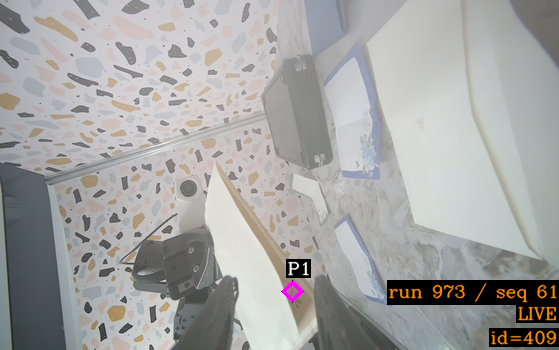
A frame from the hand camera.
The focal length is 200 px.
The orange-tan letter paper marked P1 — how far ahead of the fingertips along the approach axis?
0.008 m.
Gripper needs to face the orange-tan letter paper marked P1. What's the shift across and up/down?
0.009 m right, then 0.016 m down.
